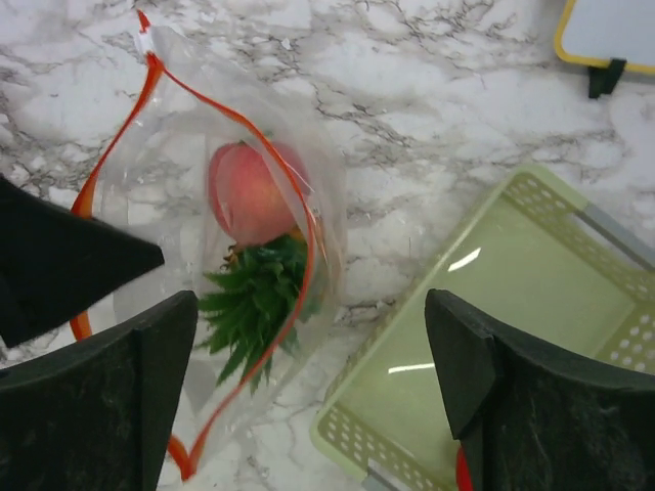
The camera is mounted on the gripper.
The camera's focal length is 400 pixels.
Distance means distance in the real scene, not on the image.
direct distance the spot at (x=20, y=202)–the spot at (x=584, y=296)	457 mm
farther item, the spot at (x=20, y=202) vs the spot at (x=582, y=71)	The spot at (x=582, y=71)
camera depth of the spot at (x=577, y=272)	400 mm
